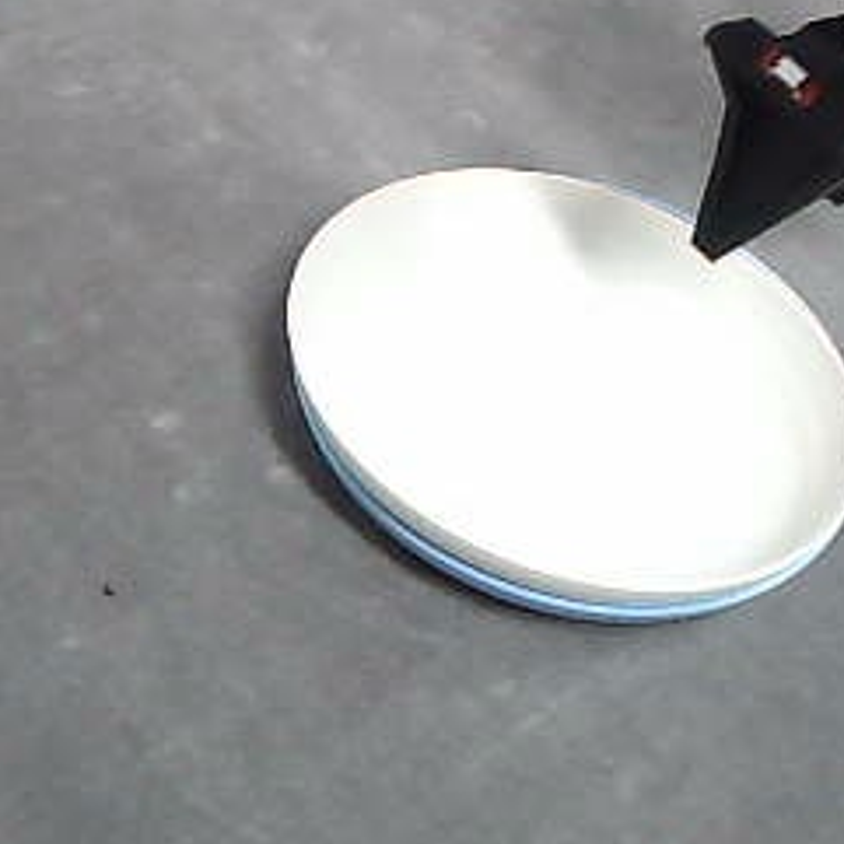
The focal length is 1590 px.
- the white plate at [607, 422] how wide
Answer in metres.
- 0.198 m
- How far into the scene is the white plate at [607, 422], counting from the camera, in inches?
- 21.8 in
